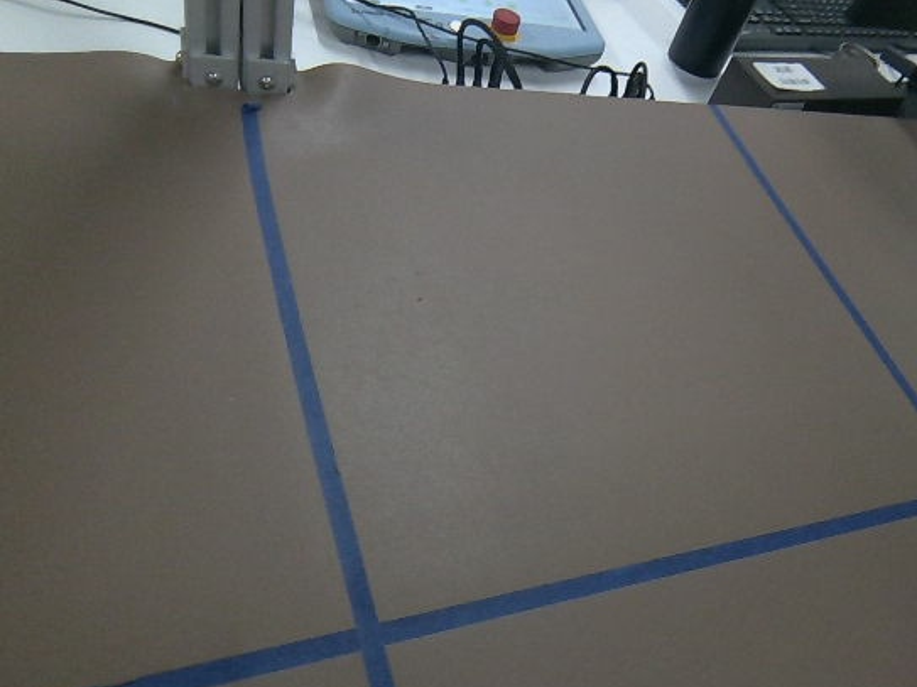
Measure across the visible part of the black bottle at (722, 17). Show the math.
Actual size ≈ 6.6 cm
Edge pixels: (691, 1), (742, 27)
Size in pixels = √((742 - 691)² + (27 - 1)²) = 57 px
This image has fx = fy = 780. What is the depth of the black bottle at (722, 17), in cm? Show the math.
Depth = focal length · actual size / size in pixels = 780 · 6.6 / 57 = 90.3 cm
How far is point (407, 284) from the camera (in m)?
0.46
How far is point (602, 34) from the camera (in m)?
0.87
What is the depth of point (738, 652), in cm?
38.3
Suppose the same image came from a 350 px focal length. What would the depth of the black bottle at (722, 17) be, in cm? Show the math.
Depth = focal length · actual size / size in pixels = 350 · 6.6 / 57 = 40.5 cm
